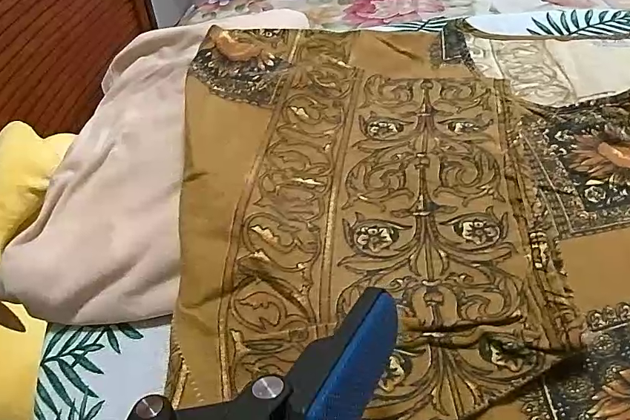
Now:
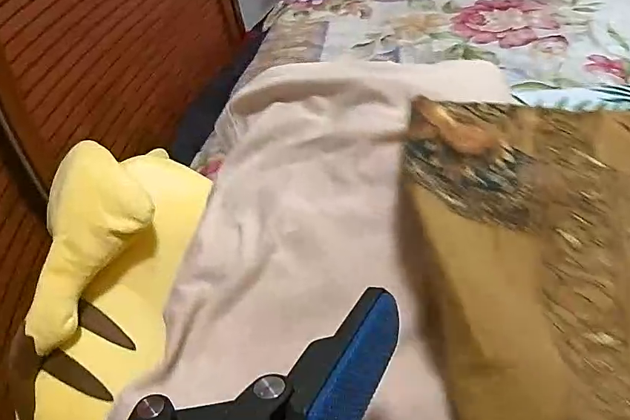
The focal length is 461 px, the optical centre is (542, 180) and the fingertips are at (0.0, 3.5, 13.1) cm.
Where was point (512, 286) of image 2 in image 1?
[241, 141]
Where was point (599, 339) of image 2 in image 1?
[301, 180]
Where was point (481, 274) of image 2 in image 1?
[215, 131]
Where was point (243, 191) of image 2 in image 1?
[105, 116]
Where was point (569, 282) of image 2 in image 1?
[289, 141]
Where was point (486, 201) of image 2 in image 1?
[239, 88]
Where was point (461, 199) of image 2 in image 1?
[223, 87]
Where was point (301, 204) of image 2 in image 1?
[136, 115]
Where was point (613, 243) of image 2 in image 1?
[340, 119]
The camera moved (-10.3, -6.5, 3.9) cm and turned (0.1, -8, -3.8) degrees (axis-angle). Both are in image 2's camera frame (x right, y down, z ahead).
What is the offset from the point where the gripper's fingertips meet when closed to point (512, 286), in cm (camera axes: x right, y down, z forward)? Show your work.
Same point in image 1: (241, 141)
Lens distortion: too large to triangulate
Estimated depth ≈ 16.4 cm
Right of the camera = (x - centre x) × depth / focal length = (512 - 542) × 16.4 / 461 = -1.1 cm
Down from the camera = (y - centre y) × depth / focal length = (286 - 180) × 16.4 / 461 = 3.8 cm
Offset = (right, down, depth) - fingertips = (-1.1, 3.8, 16.4) - (0.0, 3.5, 13.1) = (-1.1, 0.3, 3.3) cm
Between the fingers? no
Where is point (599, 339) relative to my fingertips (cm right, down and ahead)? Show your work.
Same point in image 1: (301, 180)
Lens distortion: too large to triangulate
Estimated depth ≈ 16.4 cm
Right of the camera ≈ 2.1 cm
Down from the camera ≈ 5.9 cm
Offset = (right, down, depth) - fingertips = (2.1, 5.9, 16.4) - (0.0, 3.5, 13.1) = (2.1, 2.4, 3.3) cm
Between the fingers? no
